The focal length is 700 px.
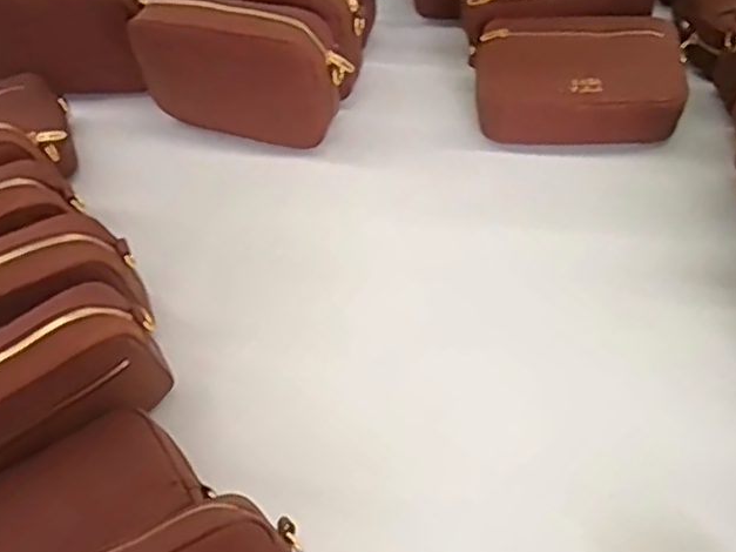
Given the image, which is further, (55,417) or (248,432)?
(248,432)

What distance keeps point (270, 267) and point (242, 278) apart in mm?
28

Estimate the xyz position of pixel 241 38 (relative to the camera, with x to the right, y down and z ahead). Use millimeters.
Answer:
(-111, -209, 624)

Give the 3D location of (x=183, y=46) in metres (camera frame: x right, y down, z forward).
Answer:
(-0.169, -0.210, 0.652)

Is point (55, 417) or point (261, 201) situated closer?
point (55, 417)

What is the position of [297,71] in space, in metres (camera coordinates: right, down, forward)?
(-0.063, -0.183, 0.633)

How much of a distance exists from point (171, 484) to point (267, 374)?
136 millimetres

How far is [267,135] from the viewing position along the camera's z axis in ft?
2.319

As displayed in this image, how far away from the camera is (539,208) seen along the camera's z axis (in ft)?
2.080

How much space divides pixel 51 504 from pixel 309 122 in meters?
0.390

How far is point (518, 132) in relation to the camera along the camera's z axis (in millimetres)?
662

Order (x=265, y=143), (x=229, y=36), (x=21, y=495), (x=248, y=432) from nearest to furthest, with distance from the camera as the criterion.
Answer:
(x=21, y=495), (x=248, y=432), (x=229, y=36), (x=265, y=143)

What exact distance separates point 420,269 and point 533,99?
0.622 feet

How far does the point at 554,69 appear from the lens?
63.6cm

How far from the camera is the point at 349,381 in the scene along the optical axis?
23.05 inches

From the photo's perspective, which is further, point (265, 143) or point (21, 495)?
point (265, 143)

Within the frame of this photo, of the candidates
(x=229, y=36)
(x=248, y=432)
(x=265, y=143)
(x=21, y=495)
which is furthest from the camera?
(x=265, y=143)

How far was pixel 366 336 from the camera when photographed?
23.90 inches

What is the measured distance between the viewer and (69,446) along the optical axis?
50.3 cm

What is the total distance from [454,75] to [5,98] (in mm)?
451

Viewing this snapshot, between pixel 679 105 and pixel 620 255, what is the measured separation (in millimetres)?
150

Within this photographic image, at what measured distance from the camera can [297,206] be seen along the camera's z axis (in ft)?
2.229

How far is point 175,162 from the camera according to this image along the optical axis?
71.9 centimetres
